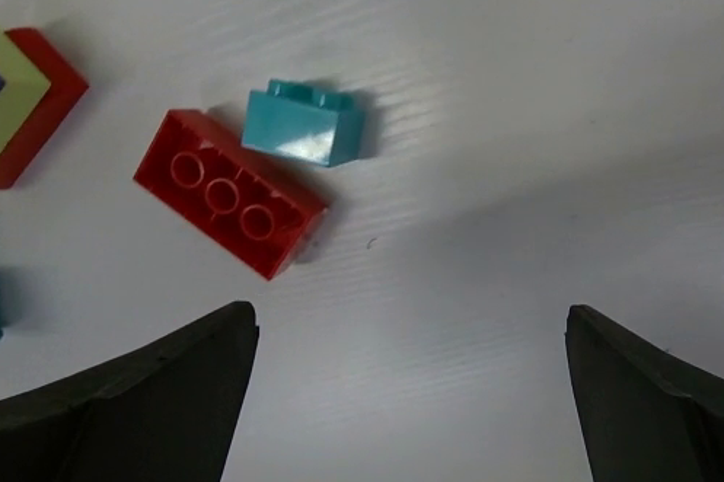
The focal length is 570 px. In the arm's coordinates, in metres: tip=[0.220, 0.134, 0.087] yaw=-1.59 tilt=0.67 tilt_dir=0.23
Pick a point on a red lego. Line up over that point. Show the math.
Red lego: pixel (70, 85)
Where the gripper would land: (454, 253)
Gap right in the image: about -0.150 m
Gap up in the image: about 0.063 m
Image right, in the arm's axes = (cos(yaw), sin(yaw)) = (cos(-1.59), sin(-1.59)) = (-0.019, -1.000)
Image up, in the arm's axes = (-sin(yaw), cos(yaw)) = (1.000, -0.019)
Move = gap right * image right + gap up * image up = -0.150 * (-0.019, -1.000) + 0.063 * (1.000, -0.019) = (0.066, 0.149) m
Goal = tip + move = (0.220, 0.134) + (0.066, 0.149) = (0.286, 0.283) m
Distance to move = sqrt(0.066^2 + 0.149^2) = 0.163 m
Lined up to begin with (within 0.02 m)? 0.163 >= 0.02, so no
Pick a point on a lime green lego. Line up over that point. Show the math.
Lime green lego: pixel (25, 82)
Where the gripper would land: (454, 253)
Gap right in the image: about -0.147 m
Gap up in the image: about 0.063 m
Image right, in the arm's axes = (cos(yaw), sin(yaw)) = (cos(-1.59), sin(-1.59)) = (-0.019, -1.000)
Image up, in the arm's axes = (-sin(yaw), cos(yaw)) = (1.000, -0.019)
Move = gap right * image right + gap up * image up = -0.147 * (-0.019, -1.000) + 0.063 * (1.000, -0.019) = (0.066, 0.146) m
Goal = tip + move = (0.220, 0.134) + (0.066, 0.146) = (0.286, 0.280) m
Distance to move = sqrt(0.066^2 + 0.146^2) = 0.160 m
Lined up to begin with (within 0.02 m)? 0.160 >= 0.02, so no
